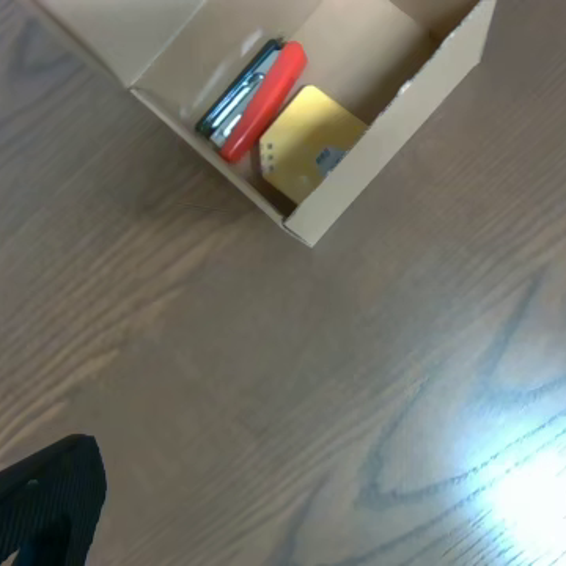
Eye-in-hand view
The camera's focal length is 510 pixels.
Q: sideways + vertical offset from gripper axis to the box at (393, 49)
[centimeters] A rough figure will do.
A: It's 5 centimeters to the right and 6 centimeters up in the gripper's frame.
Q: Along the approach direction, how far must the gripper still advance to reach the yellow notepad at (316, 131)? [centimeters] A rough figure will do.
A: Around 33 centimeters to go.
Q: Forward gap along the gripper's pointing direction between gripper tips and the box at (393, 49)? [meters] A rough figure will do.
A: About 0.37 meters.
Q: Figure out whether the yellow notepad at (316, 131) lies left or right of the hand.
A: The yellow notepad at (316, 131)? left.
